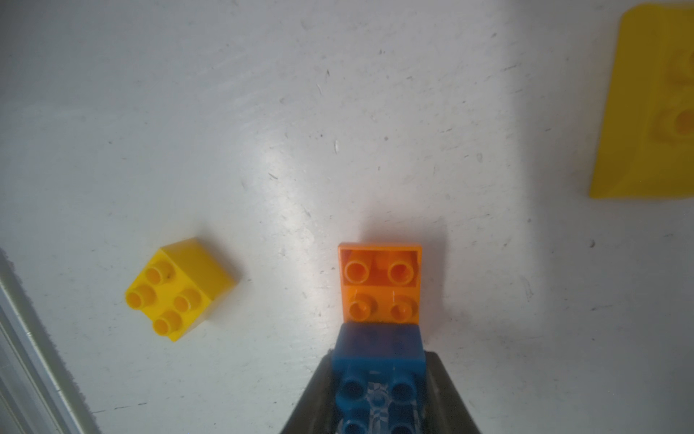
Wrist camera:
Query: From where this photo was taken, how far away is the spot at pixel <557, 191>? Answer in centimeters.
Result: 10.2 centimeters
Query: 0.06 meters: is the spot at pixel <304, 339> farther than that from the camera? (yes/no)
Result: yes
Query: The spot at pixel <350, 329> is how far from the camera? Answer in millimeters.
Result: 92 millimeters
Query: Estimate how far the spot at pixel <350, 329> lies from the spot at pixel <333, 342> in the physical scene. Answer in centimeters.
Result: 3.9 centimeters
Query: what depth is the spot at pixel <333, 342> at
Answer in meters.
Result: 0.124 meters
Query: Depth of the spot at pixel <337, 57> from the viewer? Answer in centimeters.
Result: 10.0 centimeters
